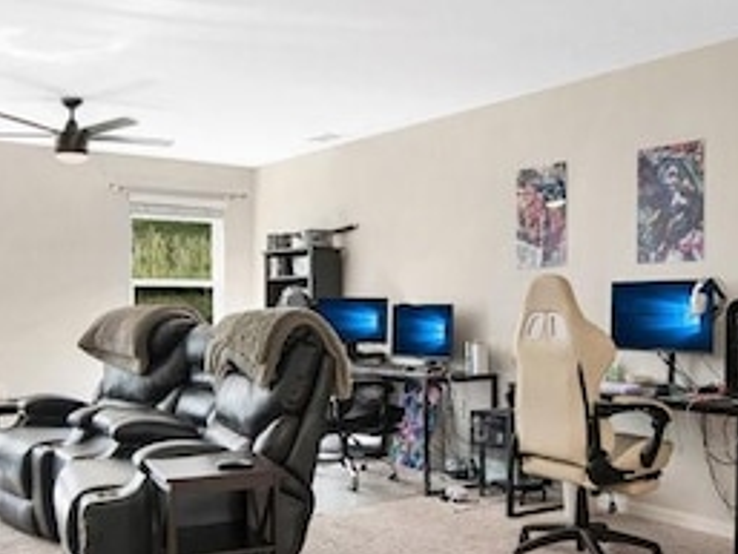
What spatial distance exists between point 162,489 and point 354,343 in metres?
3.56

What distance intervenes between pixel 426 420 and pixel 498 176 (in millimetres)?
1587

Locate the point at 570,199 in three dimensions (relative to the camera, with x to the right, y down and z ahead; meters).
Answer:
(1.15, -0.44, 5.44)

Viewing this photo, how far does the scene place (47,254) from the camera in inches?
296

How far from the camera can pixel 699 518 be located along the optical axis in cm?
466

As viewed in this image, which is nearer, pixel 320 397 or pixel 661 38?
pixel 320 397

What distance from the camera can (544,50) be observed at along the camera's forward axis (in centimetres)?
480

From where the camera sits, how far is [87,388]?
7.63 metres

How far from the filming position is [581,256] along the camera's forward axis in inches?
211

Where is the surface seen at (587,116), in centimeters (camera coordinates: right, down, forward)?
(122, -90, 536)

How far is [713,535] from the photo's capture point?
14.9 ft

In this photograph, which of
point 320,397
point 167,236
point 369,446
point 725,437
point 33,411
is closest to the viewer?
point 320,397

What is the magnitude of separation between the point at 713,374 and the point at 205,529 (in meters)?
2.56

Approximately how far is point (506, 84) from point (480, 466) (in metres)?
2.23

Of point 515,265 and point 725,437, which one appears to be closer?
point 725,437

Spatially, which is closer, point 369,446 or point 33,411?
point 33,411

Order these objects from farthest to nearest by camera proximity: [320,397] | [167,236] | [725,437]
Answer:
1. [167,236]
2. [725,437]
3. [320,397]

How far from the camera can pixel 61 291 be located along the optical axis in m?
7.58

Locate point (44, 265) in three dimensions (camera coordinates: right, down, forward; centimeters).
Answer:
(-254, -8, 751)

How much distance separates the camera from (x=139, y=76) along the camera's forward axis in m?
5.31

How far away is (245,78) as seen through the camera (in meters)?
5.39

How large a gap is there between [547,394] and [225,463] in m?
1.43

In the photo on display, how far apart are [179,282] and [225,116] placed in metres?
2.31
